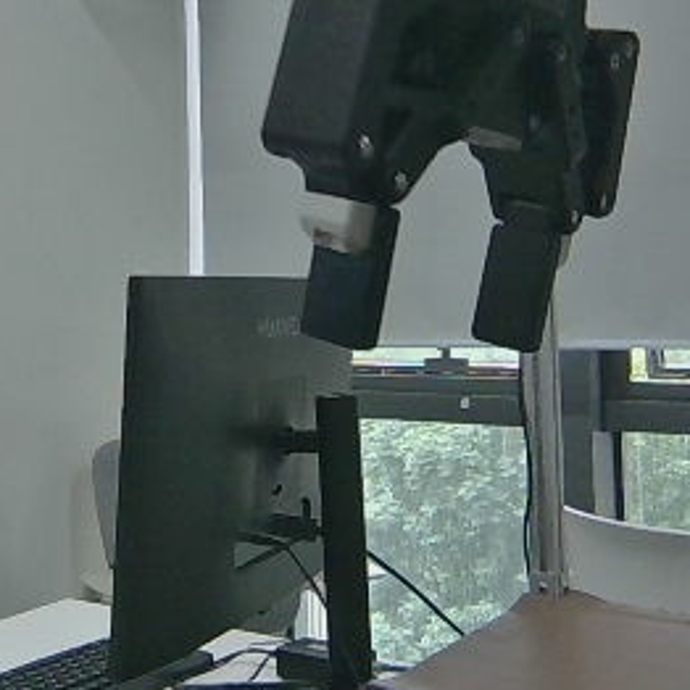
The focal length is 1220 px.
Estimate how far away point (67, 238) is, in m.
2.59
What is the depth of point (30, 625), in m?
1.60
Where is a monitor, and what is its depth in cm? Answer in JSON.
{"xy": [222, 528], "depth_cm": 107.5}
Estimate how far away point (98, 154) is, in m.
2.69
